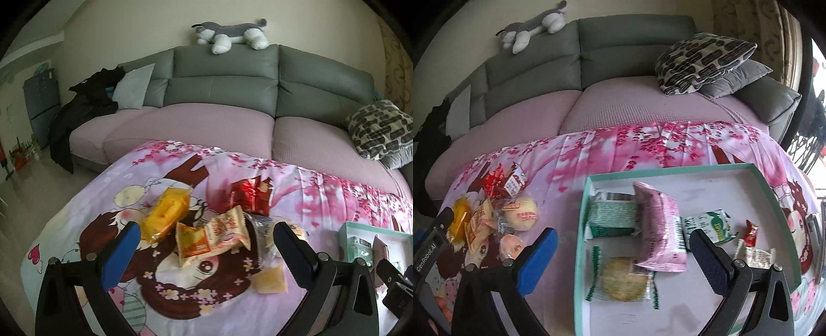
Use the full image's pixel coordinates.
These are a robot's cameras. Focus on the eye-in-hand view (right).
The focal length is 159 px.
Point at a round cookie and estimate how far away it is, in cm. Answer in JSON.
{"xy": [623, 279], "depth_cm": 14.2}
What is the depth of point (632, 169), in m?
0.27
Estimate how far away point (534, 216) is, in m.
0.20
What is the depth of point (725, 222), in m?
0.16
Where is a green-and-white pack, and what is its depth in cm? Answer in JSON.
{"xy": [710, 227], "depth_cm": 16.0}
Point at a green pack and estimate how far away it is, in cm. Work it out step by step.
Position in the image: (611, 218)
Edge pixels: (588, 214), (636, 216)
Apparent size = √((636 − 588)² + (216 − 214)²) = 48 px
Actual size ≈ 5.7 cm
Distance = focal length × actual size ÷ apparent size = 159 × 5.7 ÷ 48 = 18.9 cm
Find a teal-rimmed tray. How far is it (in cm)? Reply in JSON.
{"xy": [671, 170], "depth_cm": 23.0}
